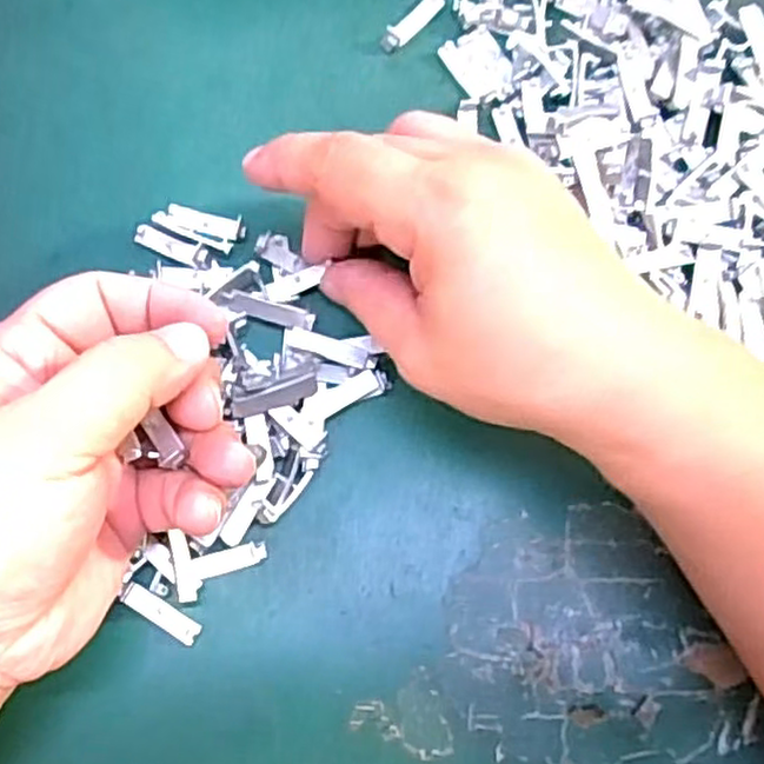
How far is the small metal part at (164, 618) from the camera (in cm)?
25.9
